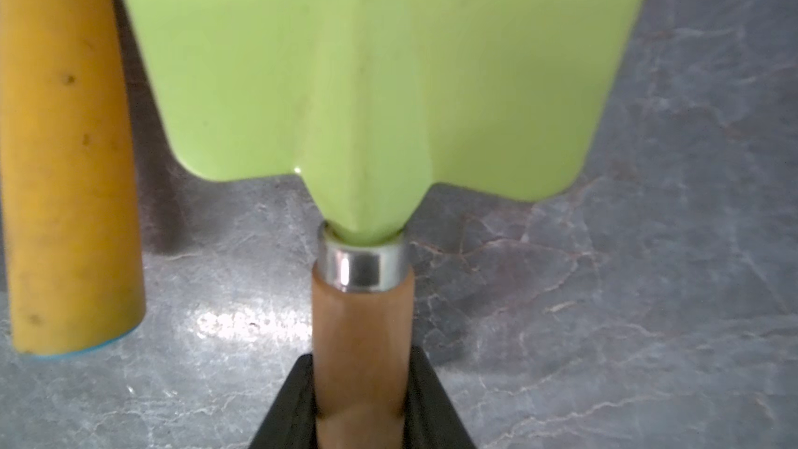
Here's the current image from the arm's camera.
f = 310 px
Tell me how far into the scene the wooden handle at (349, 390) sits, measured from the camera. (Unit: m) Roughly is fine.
0.07 metres
